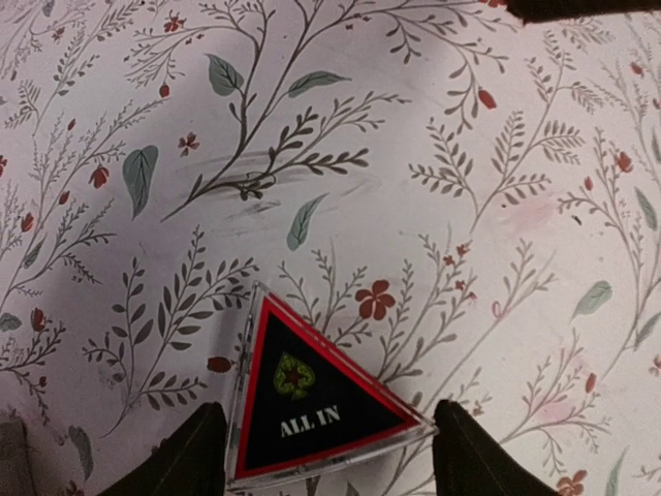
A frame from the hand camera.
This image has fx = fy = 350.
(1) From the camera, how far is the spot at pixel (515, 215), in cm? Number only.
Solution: 12.7
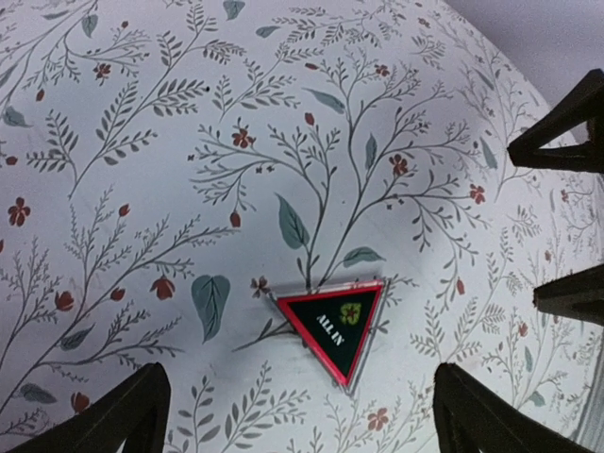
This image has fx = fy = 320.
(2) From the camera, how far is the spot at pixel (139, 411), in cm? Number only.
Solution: 7.3
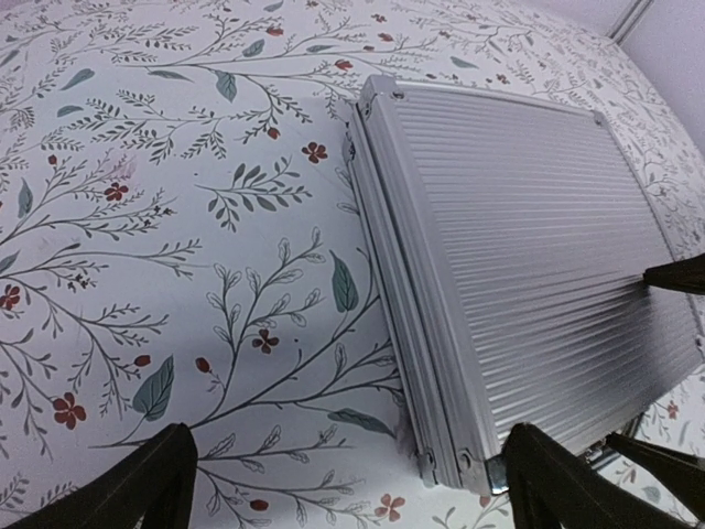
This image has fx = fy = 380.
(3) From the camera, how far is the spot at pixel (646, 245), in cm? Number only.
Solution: 18.8
